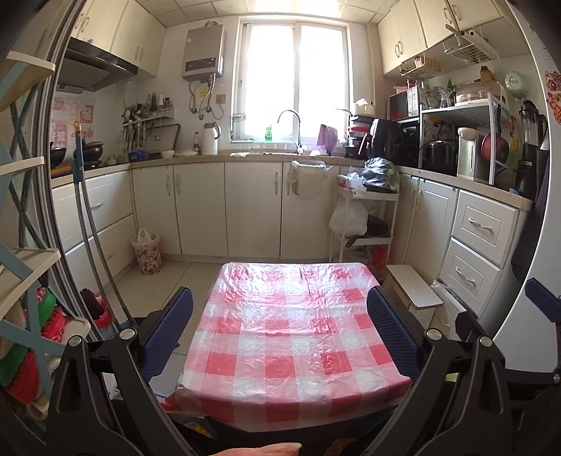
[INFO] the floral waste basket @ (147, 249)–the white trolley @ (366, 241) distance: 1.42 m
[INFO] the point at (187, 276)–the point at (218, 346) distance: 1.12 m
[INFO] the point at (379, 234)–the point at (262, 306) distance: 0.99 m
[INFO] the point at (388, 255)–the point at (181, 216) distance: 1.45 m
